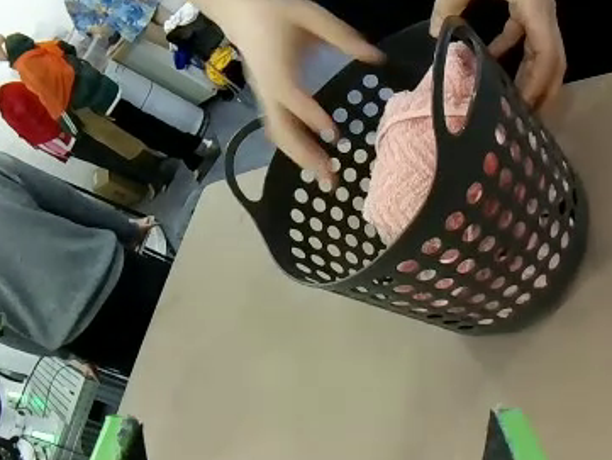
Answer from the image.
Query: Say which is more distant from the camera: the point at (144, 369) or the basket near (463, 236).
[a] the basket near (463, 236)
[b] the point at (144, 369)
Result: [b]
Query: Could you estimate how far the point at (482, 263) is from the camera?
[a] 11.7 inches
[b] 16.5 inches
Result: [b]
Query: I'd like the distance from the camera to the point at (514, 197).
[a] 15.8 inches
[b] 10.6 inches
Result: [a]
Query: How far is the point at (360, 140) from me, looking through this camera?
[a] 22.1 inches
[b] 43.6 inches
Result: [a]
Query: Out of the point at (331, 304) and the point at (602, 177), which one is the farther away?
[a] the point at (602, 177)
[b] the point at (331, 304)
Result: [b]
